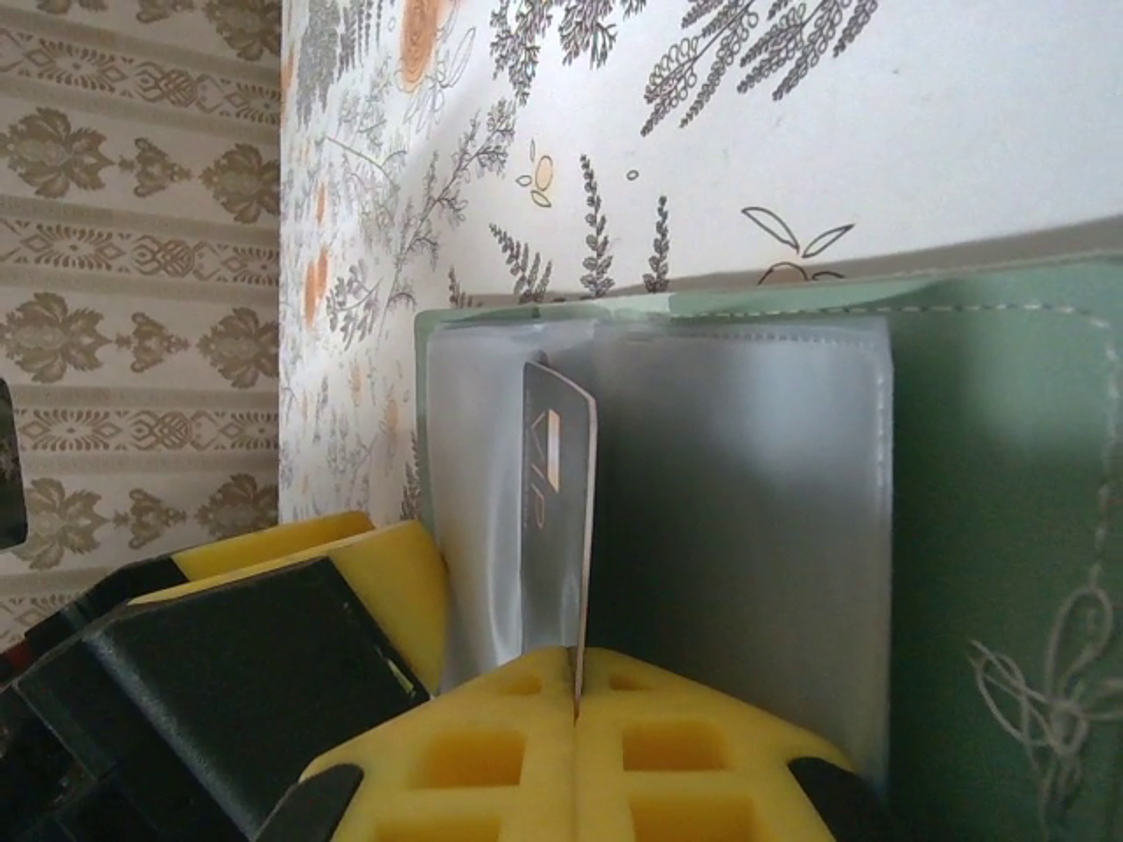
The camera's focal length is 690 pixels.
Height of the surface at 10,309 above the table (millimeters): 177
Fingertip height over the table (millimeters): 19
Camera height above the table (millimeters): 66
